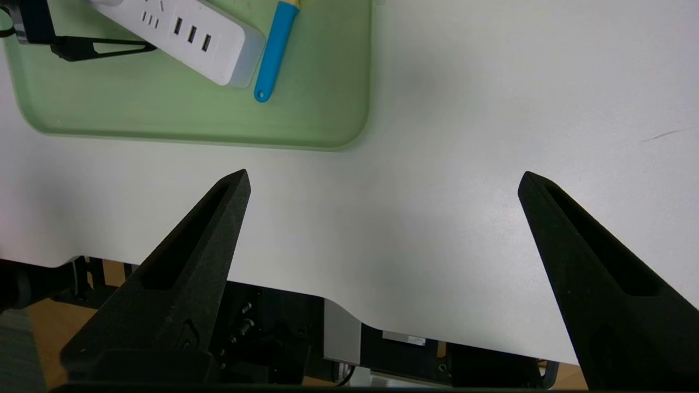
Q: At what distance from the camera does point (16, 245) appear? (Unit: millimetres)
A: About 443 millimetres from the camera.
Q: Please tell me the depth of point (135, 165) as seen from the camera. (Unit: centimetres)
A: 36.2 centimetres or so.
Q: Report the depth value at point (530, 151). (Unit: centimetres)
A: 26.2 centimetres or so.
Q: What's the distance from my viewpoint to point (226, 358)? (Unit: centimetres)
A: Close to 46.7 centimetres.
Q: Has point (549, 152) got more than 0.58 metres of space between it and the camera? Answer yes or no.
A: No
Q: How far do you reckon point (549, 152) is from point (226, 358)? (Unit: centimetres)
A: Looks like 44.8 centimetres.
